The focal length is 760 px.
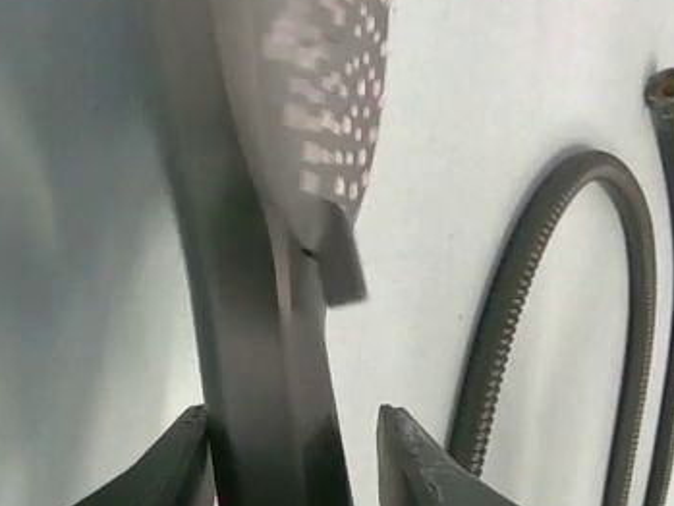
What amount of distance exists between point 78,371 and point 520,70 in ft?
0.668

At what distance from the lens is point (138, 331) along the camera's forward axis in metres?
0.153

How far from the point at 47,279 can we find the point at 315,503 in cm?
6.4

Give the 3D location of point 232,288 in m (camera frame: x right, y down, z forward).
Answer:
(-0.015, 0.005, 0.108)

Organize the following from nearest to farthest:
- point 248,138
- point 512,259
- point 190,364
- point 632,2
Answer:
point 248,138 → point 190,364 → point 512,259 → point 632,2

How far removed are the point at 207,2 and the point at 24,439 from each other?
84 millimetres

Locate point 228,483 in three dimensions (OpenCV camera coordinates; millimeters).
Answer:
(-16, 34, 109)

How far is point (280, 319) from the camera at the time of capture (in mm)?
107

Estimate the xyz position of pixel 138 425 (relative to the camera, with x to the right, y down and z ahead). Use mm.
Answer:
(-42, 36, 155)

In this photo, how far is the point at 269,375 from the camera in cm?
10.7

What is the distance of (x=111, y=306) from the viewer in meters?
0.147

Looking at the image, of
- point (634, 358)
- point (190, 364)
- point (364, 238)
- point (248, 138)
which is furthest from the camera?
point (634, 358)

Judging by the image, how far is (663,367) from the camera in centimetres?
53.3

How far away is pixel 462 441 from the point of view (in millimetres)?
272

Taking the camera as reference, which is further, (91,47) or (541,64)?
(541,64)

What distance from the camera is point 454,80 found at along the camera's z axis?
246 mm

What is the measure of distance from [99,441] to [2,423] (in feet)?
0.074

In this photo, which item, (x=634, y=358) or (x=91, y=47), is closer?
(x=91, y=47)

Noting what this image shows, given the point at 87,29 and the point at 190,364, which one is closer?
the point at 87,29

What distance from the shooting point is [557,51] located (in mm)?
309

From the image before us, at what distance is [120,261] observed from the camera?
5.80 inches

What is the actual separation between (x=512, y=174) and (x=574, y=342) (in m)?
0.124

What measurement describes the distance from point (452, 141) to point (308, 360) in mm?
154
